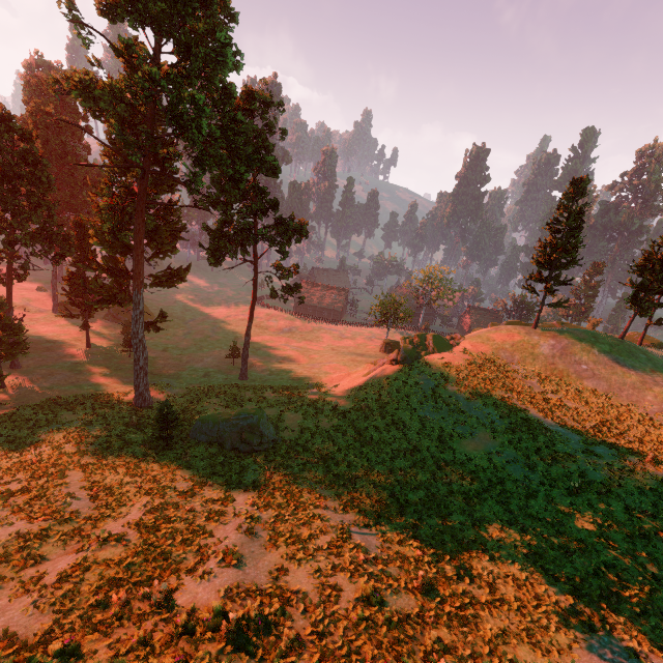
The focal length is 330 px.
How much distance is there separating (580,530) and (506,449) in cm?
675

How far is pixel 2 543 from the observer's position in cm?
1217

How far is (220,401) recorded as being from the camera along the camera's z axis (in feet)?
108

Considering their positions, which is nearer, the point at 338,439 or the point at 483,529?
the point at 483,529

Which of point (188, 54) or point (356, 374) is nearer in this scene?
point (188, 54)

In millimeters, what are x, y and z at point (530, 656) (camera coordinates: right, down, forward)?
(6251, 10180, 10391)

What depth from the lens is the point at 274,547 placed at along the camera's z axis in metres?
13.9

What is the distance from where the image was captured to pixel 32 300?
57219 mm

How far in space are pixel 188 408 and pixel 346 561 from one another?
22.7m

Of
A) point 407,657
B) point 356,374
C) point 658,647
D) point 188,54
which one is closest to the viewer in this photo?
point 407,657

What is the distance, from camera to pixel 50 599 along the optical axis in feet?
32.4

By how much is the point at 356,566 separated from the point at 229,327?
5446 centimetres

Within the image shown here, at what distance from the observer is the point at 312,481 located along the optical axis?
67.5ft

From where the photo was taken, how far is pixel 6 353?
30734 mm

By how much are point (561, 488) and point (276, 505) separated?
618 inches

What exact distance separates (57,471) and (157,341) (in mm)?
36100

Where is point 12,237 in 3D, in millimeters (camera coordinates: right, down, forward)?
(-30615, -9010, 31859)

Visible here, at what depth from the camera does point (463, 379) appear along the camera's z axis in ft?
97.1

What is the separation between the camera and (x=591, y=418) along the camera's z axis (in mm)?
27422

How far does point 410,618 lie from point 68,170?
227ft

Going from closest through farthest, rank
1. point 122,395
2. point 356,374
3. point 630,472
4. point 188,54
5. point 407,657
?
point 407,657
point 630,472
point 188,54
point 122,395
point 356,374

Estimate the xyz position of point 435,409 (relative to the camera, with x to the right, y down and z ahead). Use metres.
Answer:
(8.47, 6.37, 26.98)

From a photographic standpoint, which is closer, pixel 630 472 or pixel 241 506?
pixel 241 506
